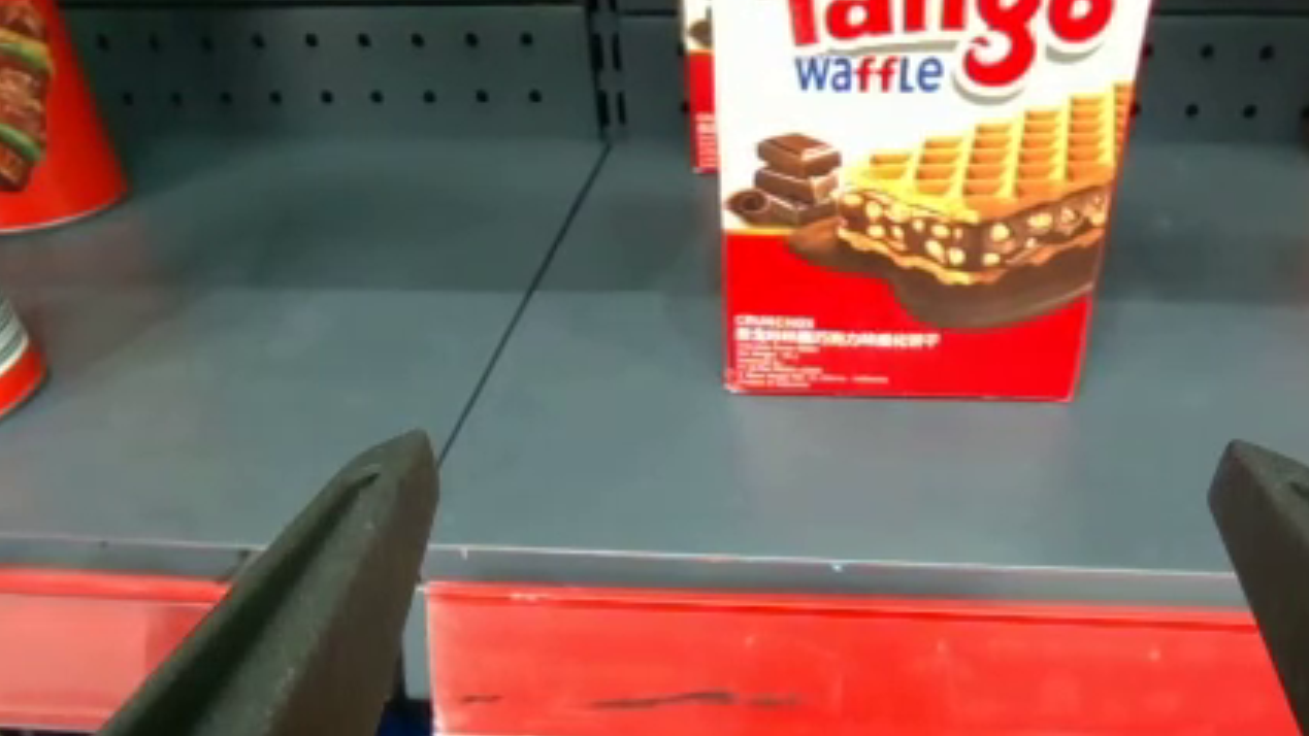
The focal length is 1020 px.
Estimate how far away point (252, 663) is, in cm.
8.6
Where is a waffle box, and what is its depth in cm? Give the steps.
Pixel: (926, 63)
Edge pixels: (722, 171), (1118, 171)
Size in the image = 1118 - 722 = 396 px
Physical size ≈ 9.6 cm
Depth = focal length × physical size / size in the image = 1020 × 9.6 / 396 = 24.7 cm
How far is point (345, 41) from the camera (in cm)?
45.3
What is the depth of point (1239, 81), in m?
0.437
